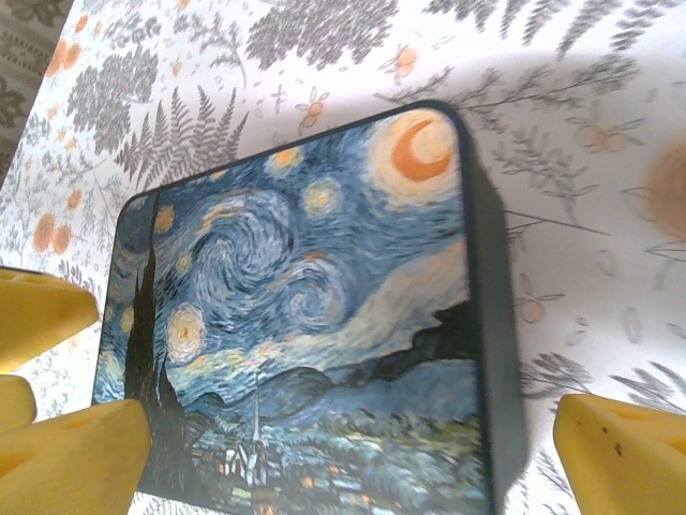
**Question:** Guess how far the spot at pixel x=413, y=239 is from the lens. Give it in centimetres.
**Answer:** 12.3

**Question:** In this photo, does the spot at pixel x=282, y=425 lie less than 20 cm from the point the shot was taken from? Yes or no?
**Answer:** Yes.

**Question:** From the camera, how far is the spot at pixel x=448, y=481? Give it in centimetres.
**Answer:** 10.5

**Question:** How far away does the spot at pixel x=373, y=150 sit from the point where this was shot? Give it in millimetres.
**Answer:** 136

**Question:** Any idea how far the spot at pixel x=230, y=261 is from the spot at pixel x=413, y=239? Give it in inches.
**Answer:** 2.9

